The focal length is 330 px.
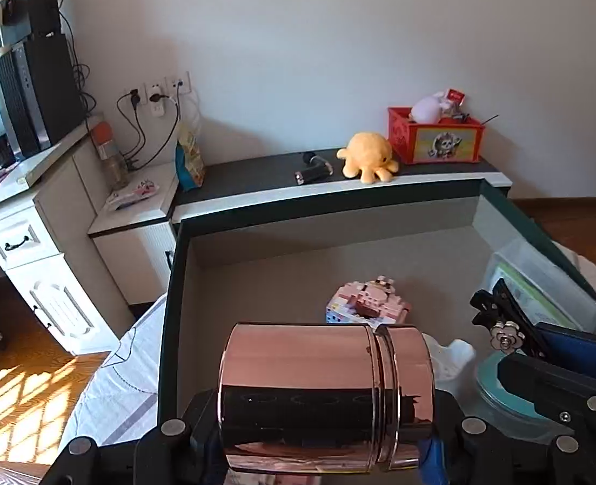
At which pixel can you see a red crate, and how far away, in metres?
(435, 137), 1.085 metres

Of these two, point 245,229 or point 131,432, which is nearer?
point 131,432

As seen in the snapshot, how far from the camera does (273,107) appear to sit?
1.175 metres

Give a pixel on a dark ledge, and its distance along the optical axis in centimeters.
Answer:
[250,179], 112.6 centimeters

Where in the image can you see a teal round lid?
(493, 381)

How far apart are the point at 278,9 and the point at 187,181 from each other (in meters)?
0.684

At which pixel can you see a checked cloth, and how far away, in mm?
[120, 386], 204 mm

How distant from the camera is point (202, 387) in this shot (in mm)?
191

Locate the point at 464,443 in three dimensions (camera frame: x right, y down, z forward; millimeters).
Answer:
(41, 49, 64)

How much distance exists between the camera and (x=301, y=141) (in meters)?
1.270

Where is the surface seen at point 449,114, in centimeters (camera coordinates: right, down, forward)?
(57.4, -51.2, 113.5)

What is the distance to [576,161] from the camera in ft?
4.685

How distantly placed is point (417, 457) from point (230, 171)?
1.202 meters

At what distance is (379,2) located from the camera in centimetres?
96.0

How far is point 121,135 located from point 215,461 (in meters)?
1.321

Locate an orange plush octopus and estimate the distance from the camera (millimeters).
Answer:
(369, 155), 1024 millimeters

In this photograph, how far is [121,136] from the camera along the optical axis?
1113 mm

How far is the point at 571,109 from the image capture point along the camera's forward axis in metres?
1.226

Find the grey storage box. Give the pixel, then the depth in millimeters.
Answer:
(274, 267), 284 millimeters

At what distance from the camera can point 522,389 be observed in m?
0.099

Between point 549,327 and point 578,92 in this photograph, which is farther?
point 578,92

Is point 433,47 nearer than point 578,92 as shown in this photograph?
Yes

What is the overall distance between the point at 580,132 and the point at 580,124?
54 millimetres
